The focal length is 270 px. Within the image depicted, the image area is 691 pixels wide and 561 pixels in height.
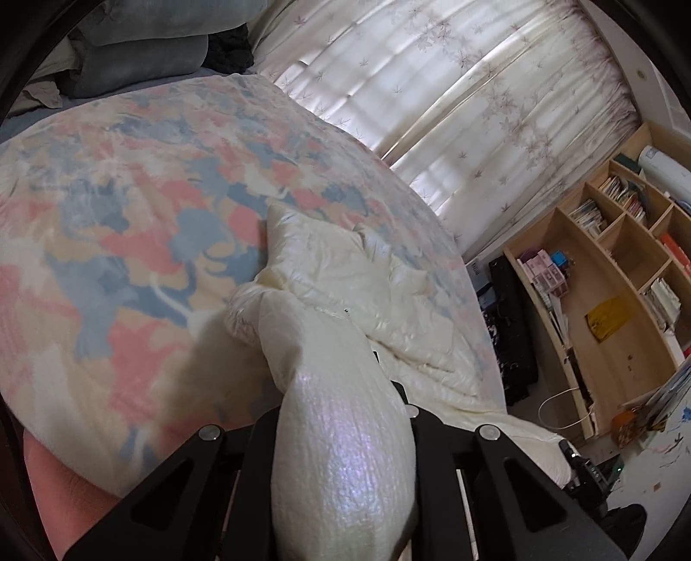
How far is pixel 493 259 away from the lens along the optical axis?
1.507m

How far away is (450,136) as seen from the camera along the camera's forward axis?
4.069 feet

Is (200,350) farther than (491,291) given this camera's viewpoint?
No

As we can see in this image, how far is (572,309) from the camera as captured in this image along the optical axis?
1085mm

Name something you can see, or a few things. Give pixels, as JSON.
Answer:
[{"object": "cream puffy jacket", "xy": [372, 294]}]

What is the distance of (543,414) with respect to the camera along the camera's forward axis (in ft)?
3.249

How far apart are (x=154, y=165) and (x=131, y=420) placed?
1.293 ft

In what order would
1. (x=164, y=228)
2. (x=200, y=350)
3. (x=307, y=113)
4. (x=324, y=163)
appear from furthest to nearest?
(x=307, y=113)
(x=324, y=163)
(x=164, y=228)
(x=200, y=350)

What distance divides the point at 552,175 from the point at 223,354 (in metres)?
1.840

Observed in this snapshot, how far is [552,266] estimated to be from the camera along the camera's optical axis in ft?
3.825

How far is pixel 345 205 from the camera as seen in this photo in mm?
724

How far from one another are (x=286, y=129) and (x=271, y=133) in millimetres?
118

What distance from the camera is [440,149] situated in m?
1.321

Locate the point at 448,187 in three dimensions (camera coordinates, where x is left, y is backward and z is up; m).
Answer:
(-0.652, -1.481, 0.664)

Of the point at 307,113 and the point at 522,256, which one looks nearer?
the point at 307,113

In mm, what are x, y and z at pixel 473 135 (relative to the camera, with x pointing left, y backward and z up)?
(-743, -1197, 903)

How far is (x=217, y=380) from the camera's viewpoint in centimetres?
24.1

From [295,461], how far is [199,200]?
42.7 centimetres
